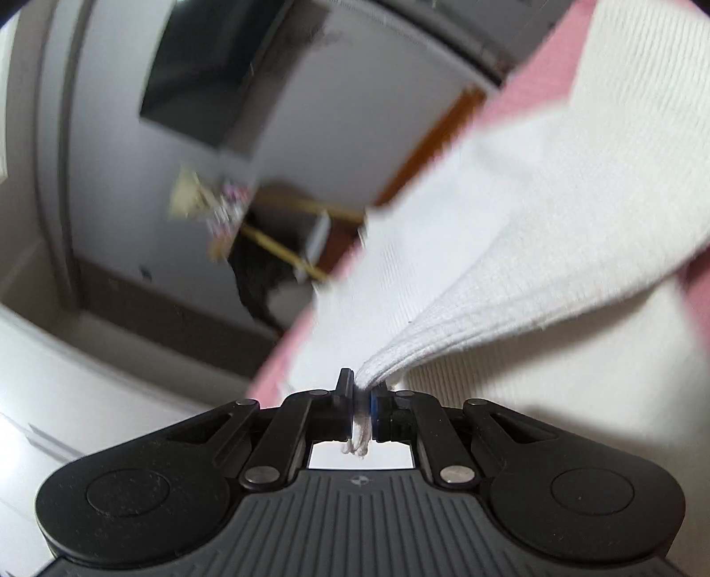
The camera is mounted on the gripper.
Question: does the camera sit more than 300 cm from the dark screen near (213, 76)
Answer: nope

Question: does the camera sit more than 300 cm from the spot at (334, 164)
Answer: nope

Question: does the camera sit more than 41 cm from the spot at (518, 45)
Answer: yep

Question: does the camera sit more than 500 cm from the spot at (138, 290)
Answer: nope

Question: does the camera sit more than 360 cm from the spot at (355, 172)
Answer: nope

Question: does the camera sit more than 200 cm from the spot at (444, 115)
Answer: nope

